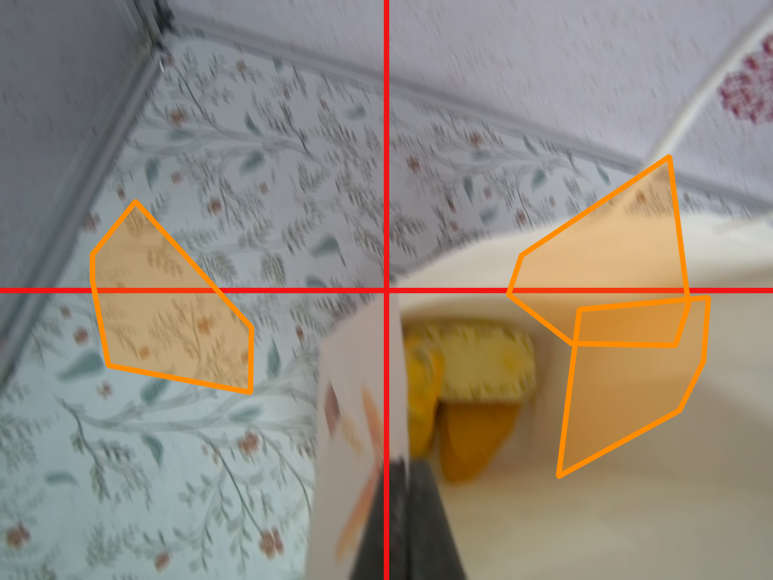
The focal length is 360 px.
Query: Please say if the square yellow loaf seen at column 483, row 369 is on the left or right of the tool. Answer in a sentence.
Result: I'd say right.
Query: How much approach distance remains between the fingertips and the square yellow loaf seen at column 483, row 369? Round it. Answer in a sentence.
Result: I'd say 13 cm.
